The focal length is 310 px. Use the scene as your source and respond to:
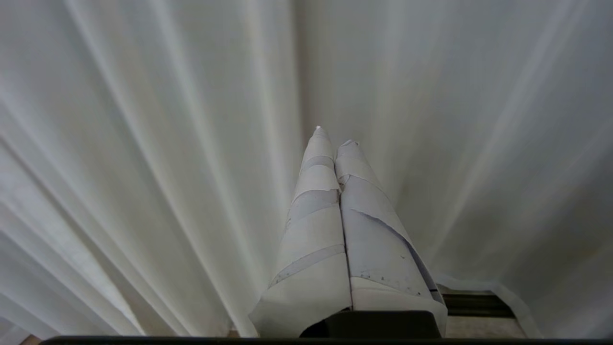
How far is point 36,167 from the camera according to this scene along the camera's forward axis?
0.47 metres

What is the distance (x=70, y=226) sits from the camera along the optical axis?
0.55m

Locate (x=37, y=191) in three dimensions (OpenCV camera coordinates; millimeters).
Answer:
(-434, 24, 496)

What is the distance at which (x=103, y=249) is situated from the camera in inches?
23.79

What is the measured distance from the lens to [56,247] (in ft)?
1.90

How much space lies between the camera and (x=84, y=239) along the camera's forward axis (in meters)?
0.58

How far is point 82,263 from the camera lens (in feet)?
2.02

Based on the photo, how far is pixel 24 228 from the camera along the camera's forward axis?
0.54 metres

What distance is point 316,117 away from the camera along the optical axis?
1.711 ft
